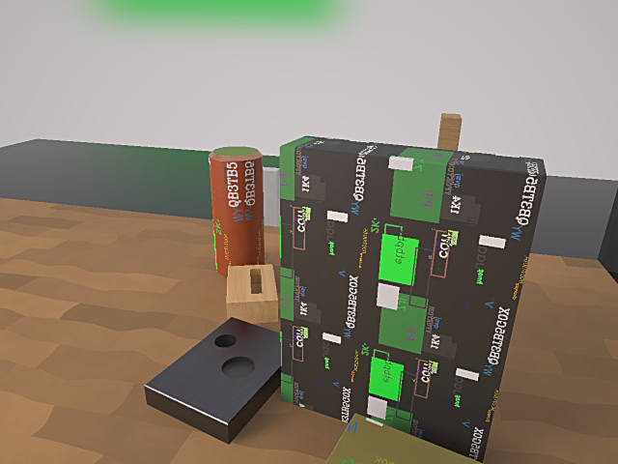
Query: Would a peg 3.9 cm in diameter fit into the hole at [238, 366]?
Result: No
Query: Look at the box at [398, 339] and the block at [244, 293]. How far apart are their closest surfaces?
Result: 7.1 cm
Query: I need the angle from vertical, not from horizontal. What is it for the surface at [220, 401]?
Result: 90°
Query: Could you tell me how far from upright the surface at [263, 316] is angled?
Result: 0°
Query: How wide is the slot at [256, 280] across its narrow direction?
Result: 1.1 cm
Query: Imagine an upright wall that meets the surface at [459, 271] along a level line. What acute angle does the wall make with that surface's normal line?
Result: 90°
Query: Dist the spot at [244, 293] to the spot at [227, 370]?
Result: 9.4 cm
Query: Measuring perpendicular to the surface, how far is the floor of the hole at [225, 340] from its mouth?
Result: 0.7 cm
